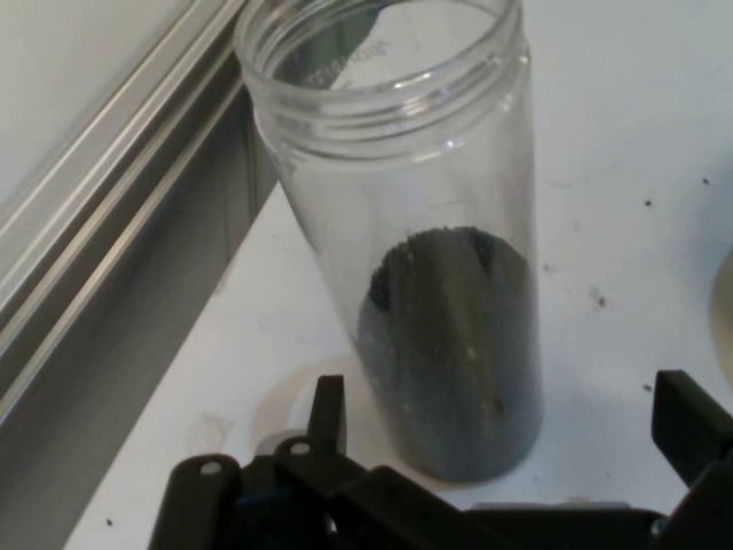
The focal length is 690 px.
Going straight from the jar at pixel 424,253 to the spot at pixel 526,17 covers thirty-three centimetres.
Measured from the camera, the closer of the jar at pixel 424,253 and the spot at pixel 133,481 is the jar at pixel 424,253.
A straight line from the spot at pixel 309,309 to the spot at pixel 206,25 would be thirty-two centimetres long.
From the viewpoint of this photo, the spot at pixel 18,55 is forty-seven centimetres away.
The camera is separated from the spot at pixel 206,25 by fifty-five centimetres.
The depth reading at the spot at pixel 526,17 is forty-five centimetres.
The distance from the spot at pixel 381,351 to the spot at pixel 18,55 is thirty-nine centimetres.
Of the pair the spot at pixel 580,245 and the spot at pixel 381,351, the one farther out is the spot at pixel 580,245.
